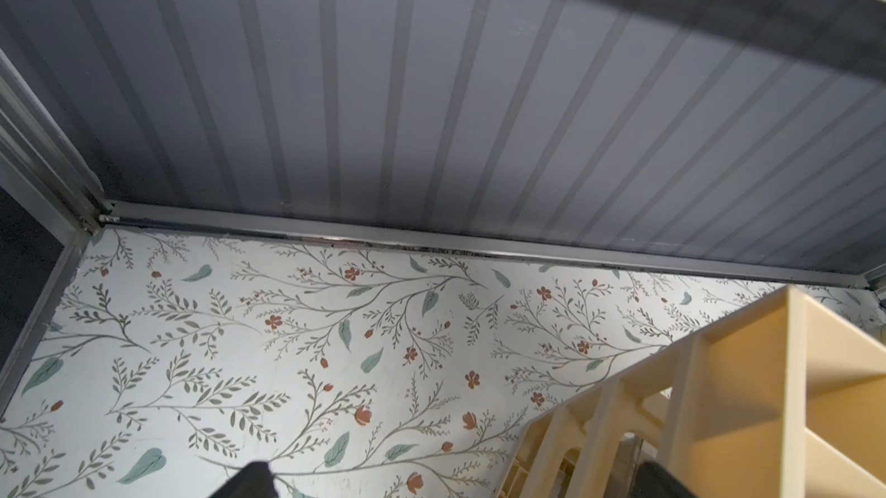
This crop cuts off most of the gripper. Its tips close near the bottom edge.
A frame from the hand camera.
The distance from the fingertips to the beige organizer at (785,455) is 11.1 cm.
